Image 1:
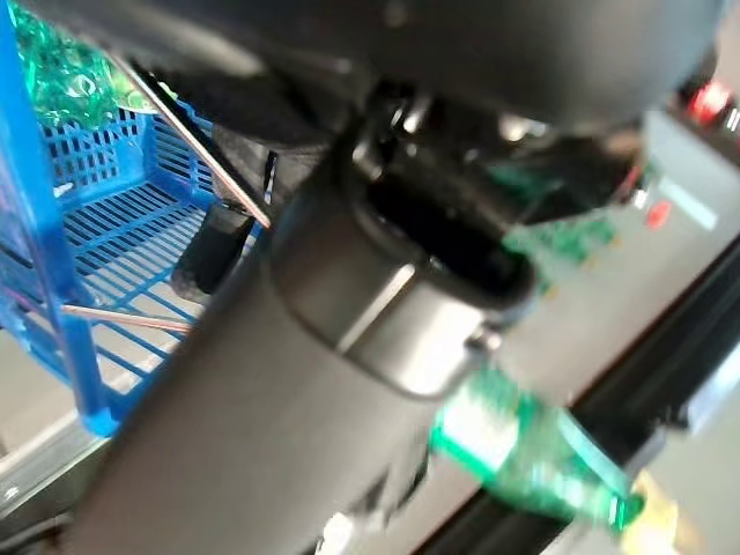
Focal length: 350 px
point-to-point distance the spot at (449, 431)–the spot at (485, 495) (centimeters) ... 39.6
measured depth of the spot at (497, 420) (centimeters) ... 17.7
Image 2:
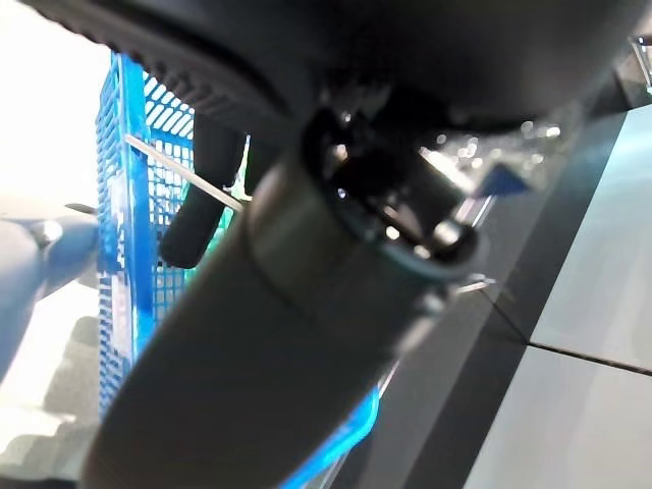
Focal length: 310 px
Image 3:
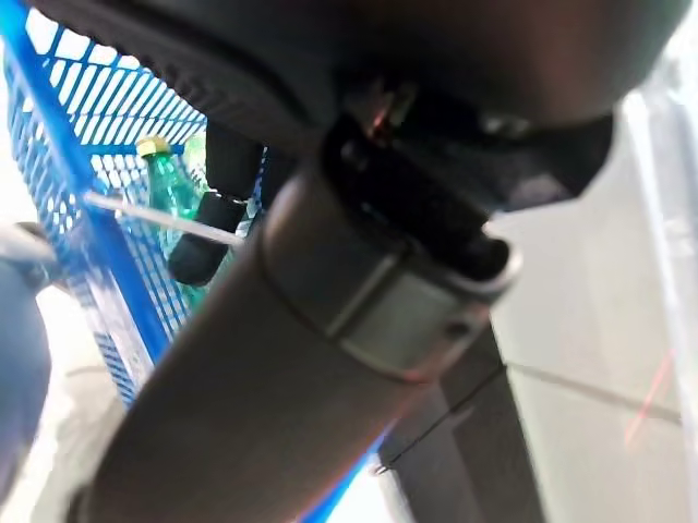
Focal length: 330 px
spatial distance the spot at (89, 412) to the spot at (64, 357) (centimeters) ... 7.8
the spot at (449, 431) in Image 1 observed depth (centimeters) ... 18.0
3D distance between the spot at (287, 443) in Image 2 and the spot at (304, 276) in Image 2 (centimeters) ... 3.1
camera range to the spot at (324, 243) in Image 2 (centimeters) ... 4.6
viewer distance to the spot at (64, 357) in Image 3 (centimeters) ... 41.7
